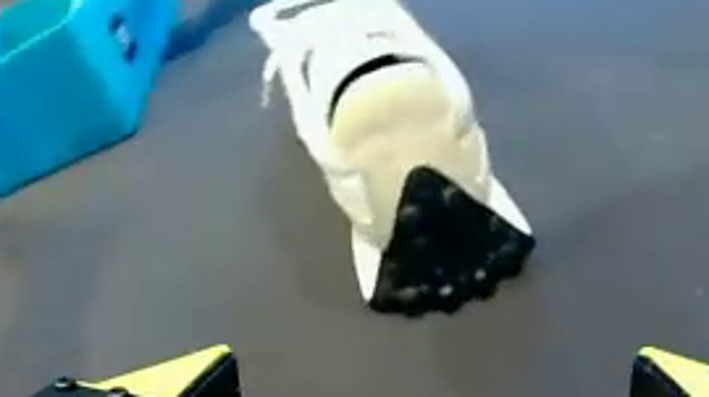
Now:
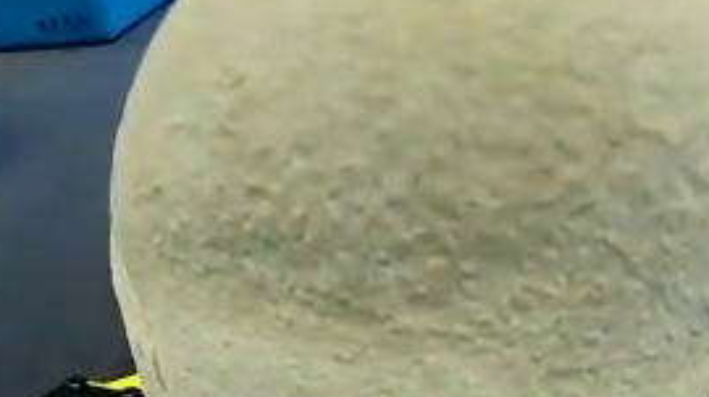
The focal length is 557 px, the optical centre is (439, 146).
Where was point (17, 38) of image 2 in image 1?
[58, 160]
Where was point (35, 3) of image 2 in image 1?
[66, 132]
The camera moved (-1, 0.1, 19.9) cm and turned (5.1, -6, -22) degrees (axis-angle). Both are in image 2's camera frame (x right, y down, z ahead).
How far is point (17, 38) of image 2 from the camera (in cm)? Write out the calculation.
Match in image 1: (58, 160)
Lens distortion: too large to triangulate
Depth ≈ 33.2 cm
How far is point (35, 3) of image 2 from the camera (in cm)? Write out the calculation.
Match in image 1: (66, 132)
Lens distortion: too large to triangulate
Depth ≈ 31.8 cm
